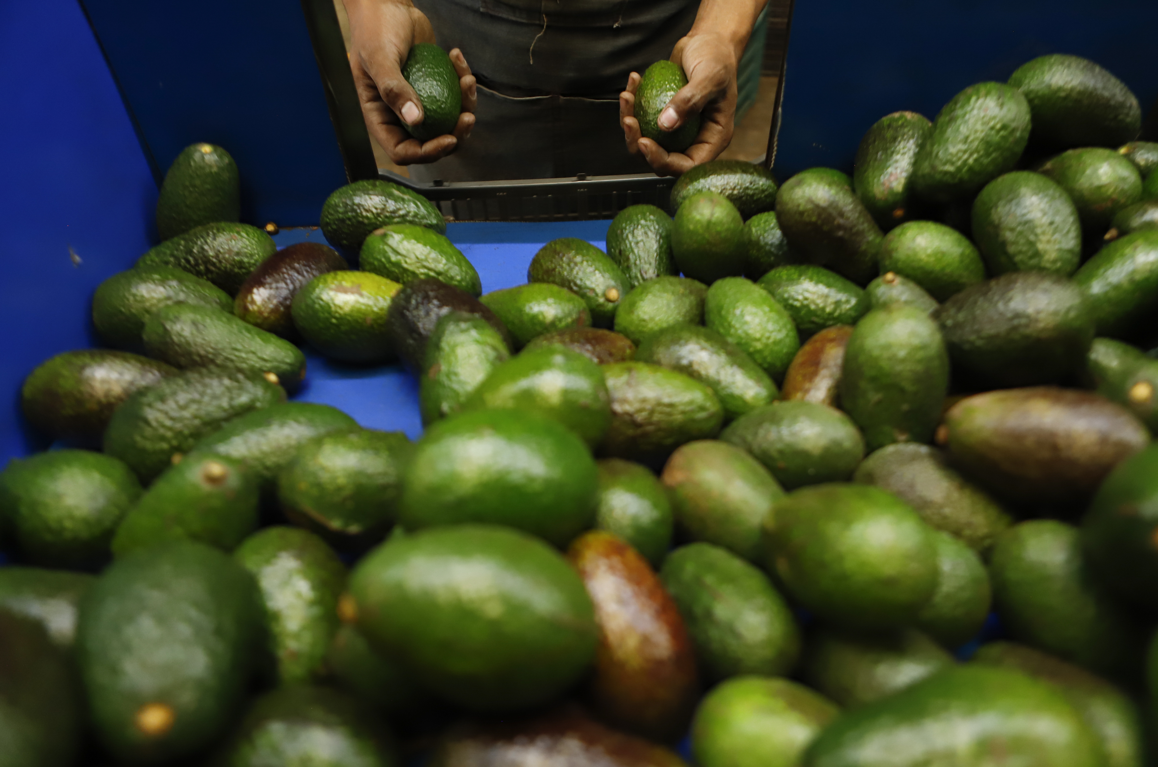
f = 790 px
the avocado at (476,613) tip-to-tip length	100 mm
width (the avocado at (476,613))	70 mm
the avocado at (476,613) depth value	303 mm
